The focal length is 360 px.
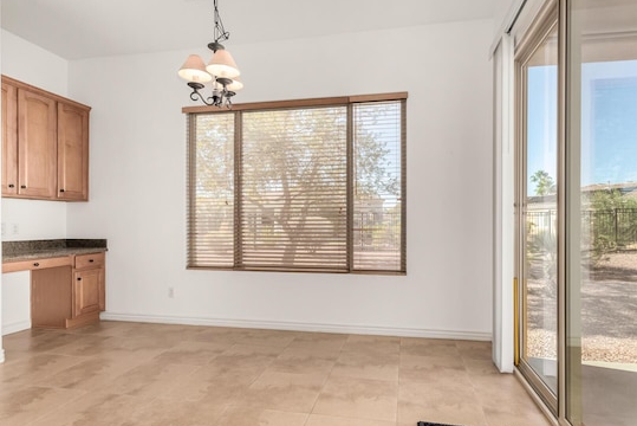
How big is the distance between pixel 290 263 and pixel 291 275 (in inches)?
5.2

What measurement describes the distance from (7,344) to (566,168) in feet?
16.6

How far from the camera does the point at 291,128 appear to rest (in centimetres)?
414

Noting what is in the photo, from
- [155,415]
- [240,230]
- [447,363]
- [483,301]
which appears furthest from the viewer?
[240,230]

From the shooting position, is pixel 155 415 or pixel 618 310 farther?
pixel 155 415

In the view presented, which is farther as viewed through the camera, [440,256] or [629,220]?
[440,256]

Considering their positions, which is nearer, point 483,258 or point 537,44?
point 537,44

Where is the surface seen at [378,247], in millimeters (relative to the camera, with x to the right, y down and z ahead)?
(656, 378, 3876)

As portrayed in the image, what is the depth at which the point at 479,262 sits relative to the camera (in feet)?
11.9

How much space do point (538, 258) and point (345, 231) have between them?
1.95 meters

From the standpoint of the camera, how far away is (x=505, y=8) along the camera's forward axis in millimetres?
2823

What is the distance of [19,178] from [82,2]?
1.86 meters

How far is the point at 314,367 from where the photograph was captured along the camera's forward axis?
3019mm

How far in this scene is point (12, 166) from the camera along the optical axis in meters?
3.88

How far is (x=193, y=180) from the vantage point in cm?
445

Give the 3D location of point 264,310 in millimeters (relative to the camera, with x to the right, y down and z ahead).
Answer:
(-615, 1120, 4179)

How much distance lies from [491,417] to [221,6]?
4.05 meters

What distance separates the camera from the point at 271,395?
253 centimetres

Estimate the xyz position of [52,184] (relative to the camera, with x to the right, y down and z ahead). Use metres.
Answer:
(-2.99, -0.32, 4.30)

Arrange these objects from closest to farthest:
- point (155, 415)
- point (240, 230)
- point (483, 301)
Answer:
point (155, 415) → point (483, 301) → point (240, 230)

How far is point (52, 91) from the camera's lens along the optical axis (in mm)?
4713

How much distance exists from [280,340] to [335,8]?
3343mm

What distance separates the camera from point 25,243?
430 cm
